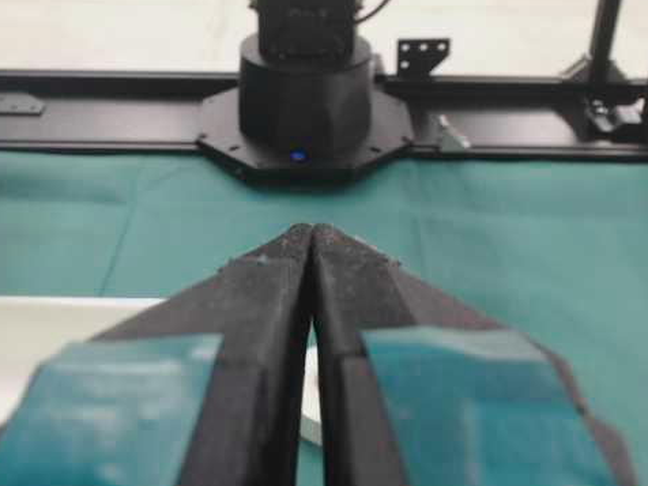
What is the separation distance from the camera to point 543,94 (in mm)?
931

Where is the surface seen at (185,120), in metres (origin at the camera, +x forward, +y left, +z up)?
(0.862, 0.138, 0.123)

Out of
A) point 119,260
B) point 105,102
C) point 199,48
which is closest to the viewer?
point 119,260

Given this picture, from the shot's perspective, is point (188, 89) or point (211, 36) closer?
point (188, 89)

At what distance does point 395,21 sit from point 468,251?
270.0cm

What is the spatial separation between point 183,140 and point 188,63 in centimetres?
215.1

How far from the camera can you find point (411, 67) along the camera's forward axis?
0.917 meters

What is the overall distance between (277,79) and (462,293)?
24.9 cm

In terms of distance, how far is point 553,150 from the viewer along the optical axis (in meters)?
0.832

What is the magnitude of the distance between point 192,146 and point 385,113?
0.196m

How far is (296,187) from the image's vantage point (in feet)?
2.565

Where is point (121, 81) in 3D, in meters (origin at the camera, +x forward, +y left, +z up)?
(0.898, 0.212, 0.170)

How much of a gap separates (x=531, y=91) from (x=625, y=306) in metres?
0.850

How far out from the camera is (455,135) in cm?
82.2

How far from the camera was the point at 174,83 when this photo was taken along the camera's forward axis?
90.1cm

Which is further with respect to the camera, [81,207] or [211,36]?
[211,36]

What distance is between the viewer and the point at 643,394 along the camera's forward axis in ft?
0.343

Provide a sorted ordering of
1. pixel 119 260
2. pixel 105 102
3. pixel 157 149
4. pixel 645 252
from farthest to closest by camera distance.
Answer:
pixel 105 102 → pixel 157 149 → pixel 645 252 → pixel 119 260

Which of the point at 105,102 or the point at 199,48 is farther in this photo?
the point at 199,48

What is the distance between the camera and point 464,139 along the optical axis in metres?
0.815

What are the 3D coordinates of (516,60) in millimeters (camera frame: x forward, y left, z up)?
(2969, -660, 625)

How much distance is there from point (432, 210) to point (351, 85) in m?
0.132

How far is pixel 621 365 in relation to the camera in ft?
0.359
